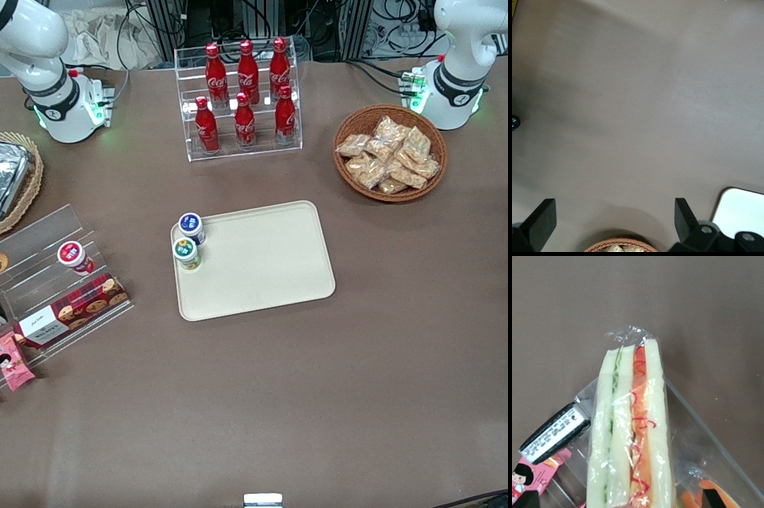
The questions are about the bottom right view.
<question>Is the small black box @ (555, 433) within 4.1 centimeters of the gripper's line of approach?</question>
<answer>no</answer>
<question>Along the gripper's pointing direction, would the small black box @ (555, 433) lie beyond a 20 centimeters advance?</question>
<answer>no</answer>
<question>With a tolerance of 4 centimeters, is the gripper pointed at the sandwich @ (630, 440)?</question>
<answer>yes</answer>
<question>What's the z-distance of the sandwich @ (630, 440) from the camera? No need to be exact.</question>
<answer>From the lens, the sandwich @ (630, 440) is about 18 centimeters away.</answer>
